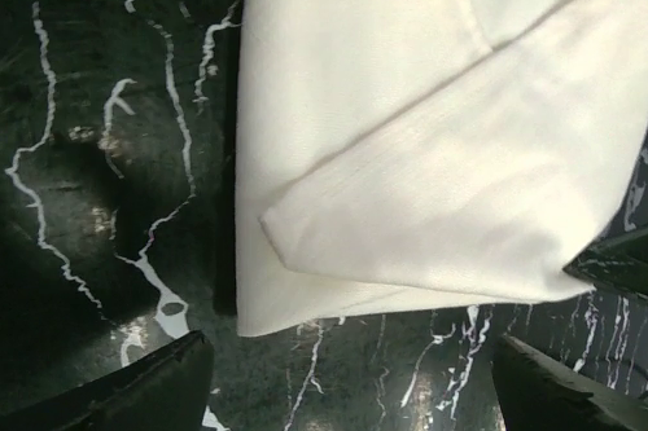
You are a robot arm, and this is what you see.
distance from fingertips to the cloth at column 442, row 122?
Answer:
114 millimeters
